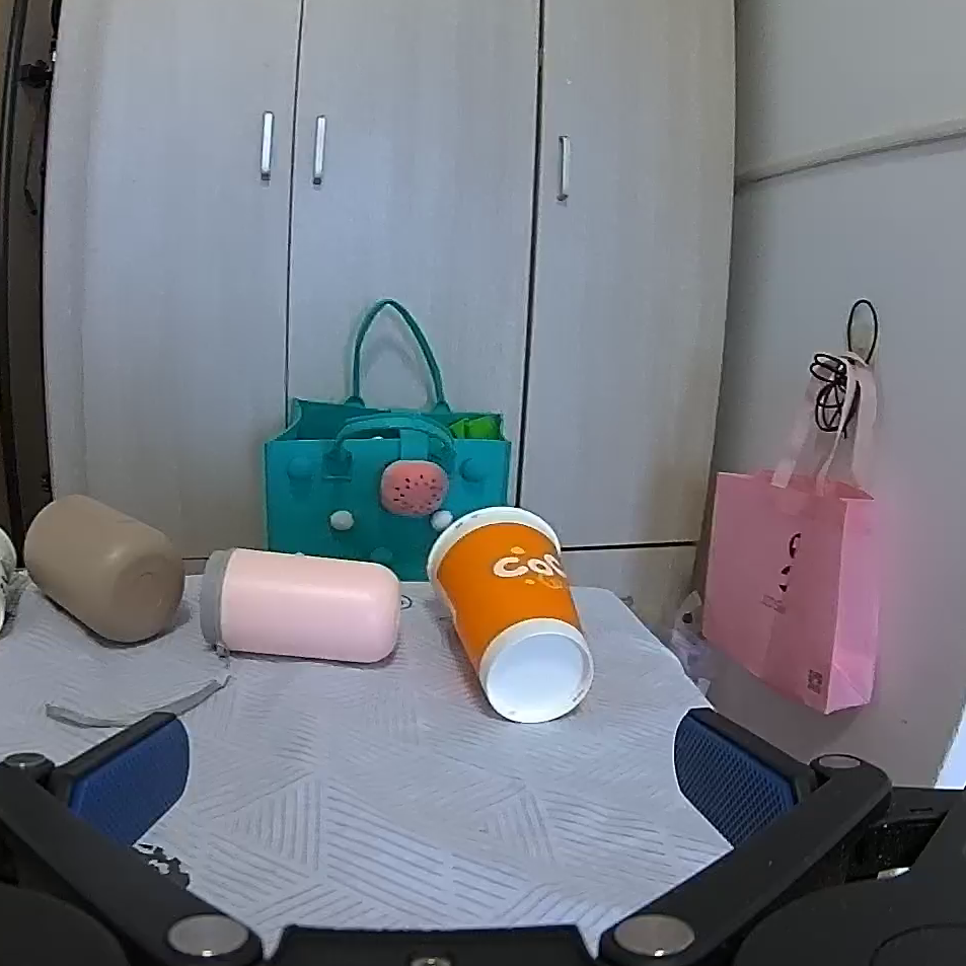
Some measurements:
**If the robot grabbed the orange cup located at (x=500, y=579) when it meant to grab the pink bottle located at (x=264, y=602), did it err to the left or right? Return JSON.**
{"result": "right"}

**Which way, right or left in the camera's view, would the orange cup move if kicked on the side turned away from the pink bottle located at (x=264, y=602)? Return JSON.**
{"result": "left"}

